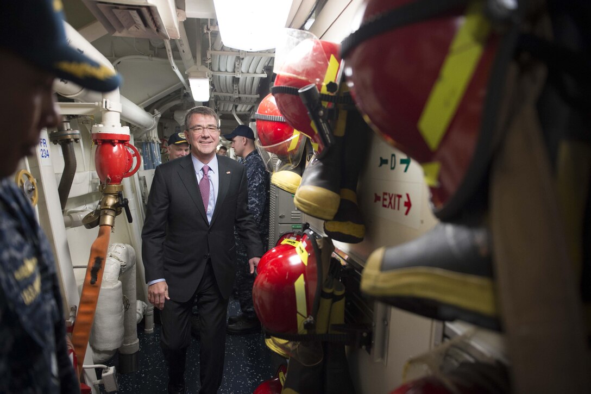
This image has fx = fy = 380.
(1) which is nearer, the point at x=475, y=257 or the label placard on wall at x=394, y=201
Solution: the point at x=475, y=257
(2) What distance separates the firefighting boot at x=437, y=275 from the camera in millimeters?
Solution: 657 mm
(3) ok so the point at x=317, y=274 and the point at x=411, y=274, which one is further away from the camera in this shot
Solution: the point at x=317, y=274
